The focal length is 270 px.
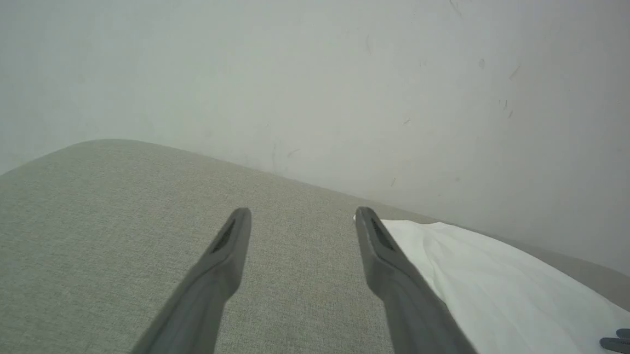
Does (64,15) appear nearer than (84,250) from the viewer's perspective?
No

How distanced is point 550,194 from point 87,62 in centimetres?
96.8

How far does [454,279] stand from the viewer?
29.0 cm

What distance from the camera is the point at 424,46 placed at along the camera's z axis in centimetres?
45.4

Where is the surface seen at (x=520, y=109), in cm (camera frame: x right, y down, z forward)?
(37.4, -12.3, 48.8)

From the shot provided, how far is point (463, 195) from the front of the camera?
57.5cm

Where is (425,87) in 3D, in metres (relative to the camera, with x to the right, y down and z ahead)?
(0.198, -0.159, 0.484)

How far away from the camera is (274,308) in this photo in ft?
0.688

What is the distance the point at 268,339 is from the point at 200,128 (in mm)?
463

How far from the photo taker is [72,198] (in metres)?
0.267

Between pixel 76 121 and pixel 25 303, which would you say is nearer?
pixel 25 303

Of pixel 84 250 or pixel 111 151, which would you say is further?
pixel 111 151

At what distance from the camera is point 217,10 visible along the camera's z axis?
1.476ft

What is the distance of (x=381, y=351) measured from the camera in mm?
201

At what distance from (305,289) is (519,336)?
203mm

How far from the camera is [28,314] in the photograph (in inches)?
6.38

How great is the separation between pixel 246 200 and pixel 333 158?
0.263 m
